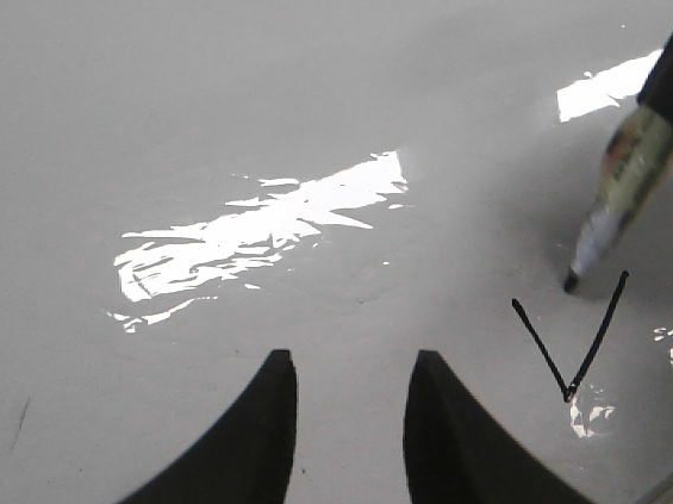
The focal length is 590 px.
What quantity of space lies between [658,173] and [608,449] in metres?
0.11

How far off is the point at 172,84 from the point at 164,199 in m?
0.06

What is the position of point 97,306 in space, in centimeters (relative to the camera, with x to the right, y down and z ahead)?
(-8.0, 1.8, 20.2)

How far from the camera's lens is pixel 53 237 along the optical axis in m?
0.21

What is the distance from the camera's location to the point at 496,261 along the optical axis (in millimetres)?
253

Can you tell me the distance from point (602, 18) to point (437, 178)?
175mm

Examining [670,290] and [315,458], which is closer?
[315,458]

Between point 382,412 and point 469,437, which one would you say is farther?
point 382,412

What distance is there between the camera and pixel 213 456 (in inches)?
3.04

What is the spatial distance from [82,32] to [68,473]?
17.1 cm

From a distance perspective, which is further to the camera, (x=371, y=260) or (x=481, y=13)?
(x=481, y=13)

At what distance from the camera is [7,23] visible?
0.777 ft

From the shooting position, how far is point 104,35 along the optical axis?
0.25m

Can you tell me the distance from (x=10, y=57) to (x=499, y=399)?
0.753 feet

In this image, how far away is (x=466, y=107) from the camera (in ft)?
0.95

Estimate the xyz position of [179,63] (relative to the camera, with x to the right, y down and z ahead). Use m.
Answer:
(-0.068, -0.081, 0.252)

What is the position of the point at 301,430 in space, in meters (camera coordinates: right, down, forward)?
(-0.011, 0.060, 0.201)

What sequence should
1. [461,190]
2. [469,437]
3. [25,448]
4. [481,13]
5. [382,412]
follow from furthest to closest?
[481,13], [461,190], [382,412], [25,448], [469,437]

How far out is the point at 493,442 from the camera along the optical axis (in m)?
0.08

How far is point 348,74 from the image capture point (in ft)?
0.91

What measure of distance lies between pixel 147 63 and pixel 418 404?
0.20 m

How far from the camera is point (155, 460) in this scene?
0.19 meters

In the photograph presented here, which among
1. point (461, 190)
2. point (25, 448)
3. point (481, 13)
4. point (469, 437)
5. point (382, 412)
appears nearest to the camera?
point (469, 437)
